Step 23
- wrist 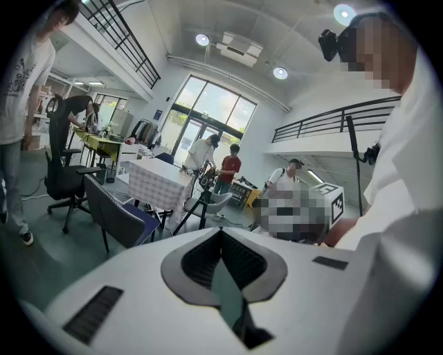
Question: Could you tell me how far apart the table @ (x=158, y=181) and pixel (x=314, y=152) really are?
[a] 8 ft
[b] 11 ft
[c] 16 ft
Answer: [b] 11 ft

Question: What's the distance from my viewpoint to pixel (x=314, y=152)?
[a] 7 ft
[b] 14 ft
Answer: [a] 7 ft

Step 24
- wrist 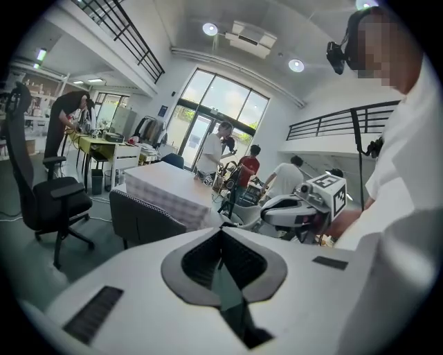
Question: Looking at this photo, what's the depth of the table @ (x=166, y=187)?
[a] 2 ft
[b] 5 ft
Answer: [a] 2 ft

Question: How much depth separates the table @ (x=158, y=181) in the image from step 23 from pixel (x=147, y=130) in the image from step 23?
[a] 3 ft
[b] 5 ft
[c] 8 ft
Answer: [c] 8 ft

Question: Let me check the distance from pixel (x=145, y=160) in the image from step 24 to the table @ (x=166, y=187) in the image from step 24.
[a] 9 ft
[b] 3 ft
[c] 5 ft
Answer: [a] 9 ft

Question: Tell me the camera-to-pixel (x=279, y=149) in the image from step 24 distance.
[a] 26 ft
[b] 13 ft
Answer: [b] 13 ft

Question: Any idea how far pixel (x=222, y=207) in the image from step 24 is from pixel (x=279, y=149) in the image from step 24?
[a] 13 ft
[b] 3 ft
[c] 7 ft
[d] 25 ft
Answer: [a] 13 ft

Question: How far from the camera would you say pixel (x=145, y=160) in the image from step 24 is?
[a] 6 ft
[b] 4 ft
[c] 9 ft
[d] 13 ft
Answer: [c] 9 ft

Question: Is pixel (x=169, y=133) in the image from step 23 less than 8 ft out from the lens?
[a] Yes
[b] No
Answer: [b] No

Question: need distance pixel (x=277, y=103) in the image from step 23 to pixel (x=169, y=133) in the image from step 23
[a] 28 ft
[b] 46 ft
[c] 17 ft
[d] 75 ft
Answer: [c] 17 ft

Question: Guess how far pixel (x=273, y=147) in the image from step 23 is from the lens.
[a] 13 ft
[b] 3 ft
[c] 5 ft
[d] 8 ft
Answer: [a] 13 ft

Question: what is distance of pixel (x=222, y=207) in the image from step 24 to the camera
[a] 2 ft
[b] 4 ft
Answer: [b] 4 ft

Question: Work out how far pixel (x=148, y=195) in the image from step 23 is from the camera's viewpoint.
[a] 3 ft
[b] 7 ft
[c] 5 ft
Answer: [a] 3 ft

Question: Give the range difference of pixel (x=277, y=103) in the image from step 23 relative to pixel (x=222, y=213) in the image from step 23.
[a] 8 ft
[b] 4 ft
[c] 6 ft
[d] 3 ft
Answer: [b] 4 ft

